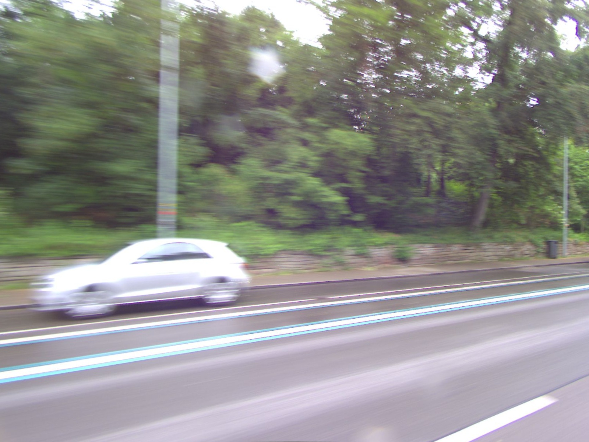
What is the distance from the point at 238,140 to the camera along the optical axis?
14.3 m

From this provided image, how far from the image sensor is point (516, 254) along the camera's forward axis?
802 inches

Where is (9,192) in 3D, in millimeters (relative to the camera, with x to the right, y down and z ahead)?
(-9893, -934, 12633)

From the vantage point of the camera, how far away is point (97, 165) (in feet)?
34.5

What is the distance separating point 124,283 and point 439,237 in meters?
14.9

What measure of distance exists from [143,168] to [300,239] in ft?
19.9

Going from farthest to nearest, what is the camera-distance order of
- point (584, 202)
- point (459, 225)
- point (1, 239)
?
1. point (584, 202)
2. point (459, 225)
3. point (1, 239)

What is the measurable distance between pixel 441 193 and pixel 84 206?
22782 mm

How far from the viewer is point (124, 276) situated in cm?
689

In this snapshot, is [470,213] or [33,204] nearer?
[33,204]

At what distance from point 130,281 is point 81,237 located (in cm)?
404

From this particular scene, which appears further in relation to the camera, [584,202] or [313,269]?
[584,202]

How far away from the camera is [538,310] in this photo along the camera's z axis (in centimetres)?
692

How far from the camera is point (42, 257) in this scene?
31.0 feet

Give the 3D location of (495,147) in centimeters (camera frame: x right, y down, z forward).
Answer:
(854, -300, 1539)

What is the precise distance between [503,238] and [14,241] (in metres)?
21.6

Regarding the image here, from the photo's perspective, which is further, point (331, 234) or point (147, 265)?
point (331, 234)

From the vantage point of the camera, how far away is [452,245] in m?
17.8

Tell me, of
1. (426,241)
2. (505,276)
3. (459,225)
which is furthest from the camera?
(459,225)

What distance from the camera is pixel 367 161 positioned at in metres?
18.4

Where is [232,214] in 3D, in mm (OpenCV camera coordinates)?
(-2627, -272, 15427)

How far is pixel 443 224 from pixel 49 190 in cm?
1879

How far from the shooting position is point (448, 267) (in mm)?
14478
